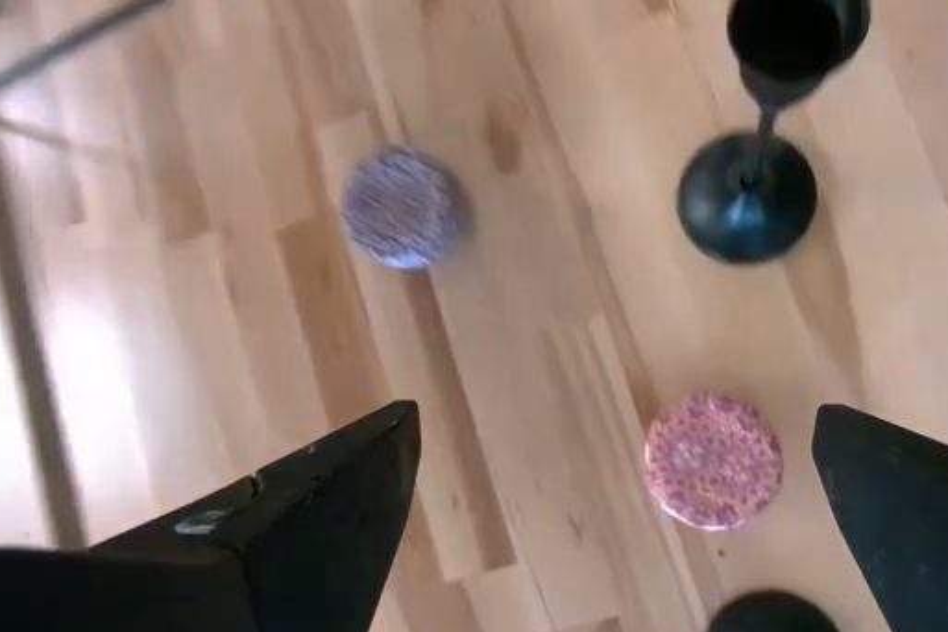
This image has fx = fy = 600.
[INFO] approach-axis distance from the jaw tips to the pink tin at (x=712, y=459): 5.4 in.
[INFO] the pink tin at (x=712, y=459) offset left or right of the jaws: Right by 2.2 in.
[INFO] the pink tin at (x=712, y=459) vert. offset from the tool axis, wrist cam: Down by 3.4 in.
